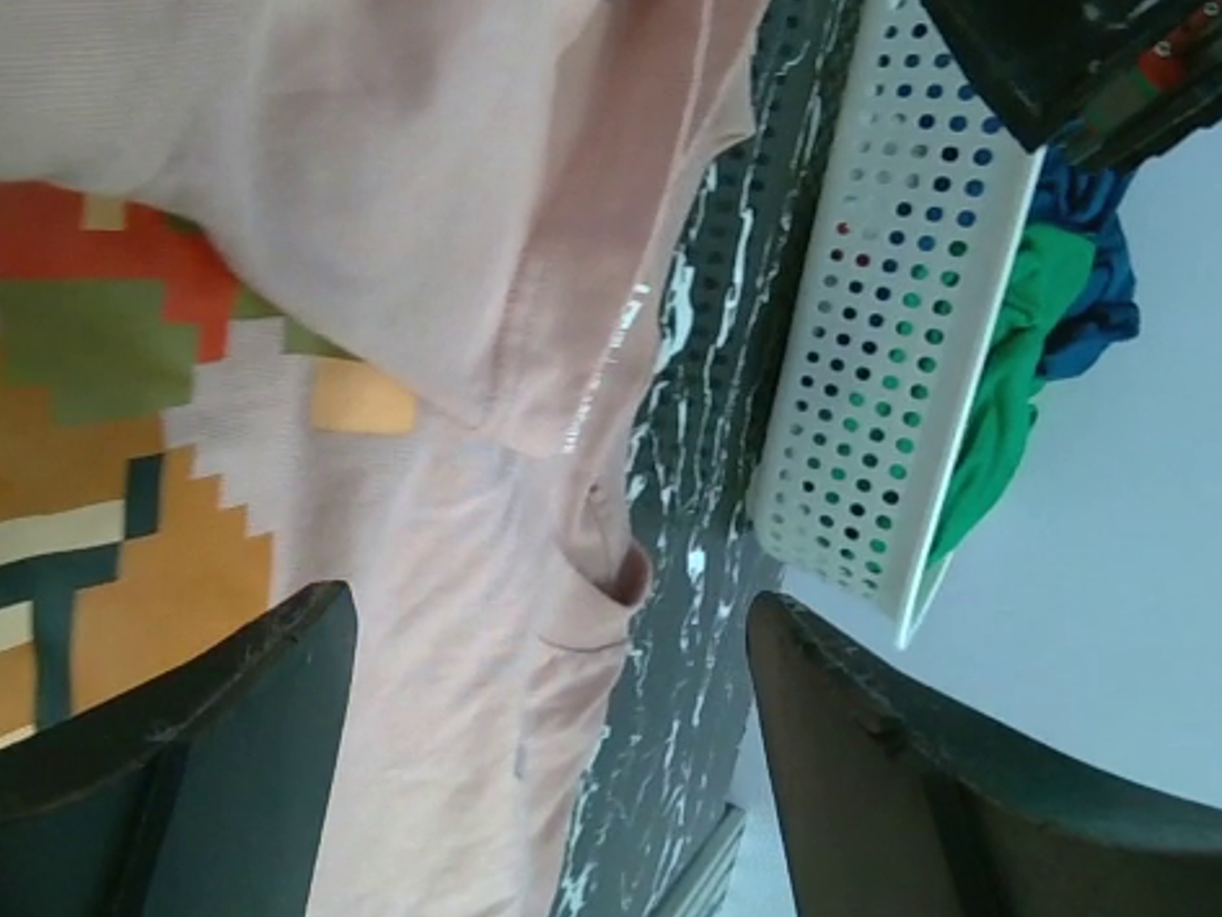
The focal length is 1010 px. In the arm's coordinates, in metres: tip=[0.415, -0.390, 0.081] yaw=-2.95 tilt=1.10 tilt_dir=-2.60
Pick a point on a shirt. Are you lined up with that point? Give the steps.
Shirt: pixel (459, 716)
Where the gripper would land if lowered straight down: (224, 501)
Gap right in the picture ≈ 0.055 m
Gap up in the picture ≈ -0.095 m
Picture right, in the arm's axes = (cos(yaw), sin(yaw)) = (cos(-2.95), sin(-2.95)) = (-0.982, -0.190)
Picture up, in the arm's axes = (-sin(yaw), cos(yaw)) = (0.190, -0.982)
Move = gap right × picture right + gap up × picture up = 0.055 × (-0.982, -0.190) + (-0.095) × (0.190, -0.982) = (-0.072, 0.083) m
Goal = tip + move = (0.415, -0.390) + (-0.072, 0.083) = (0.343, -0.307) m
Distance to move = √((-0.072)² + 0.083²) = 0.110 m
Lined up (within 0.02 m)? 0.110 ≥ 0.02, so no
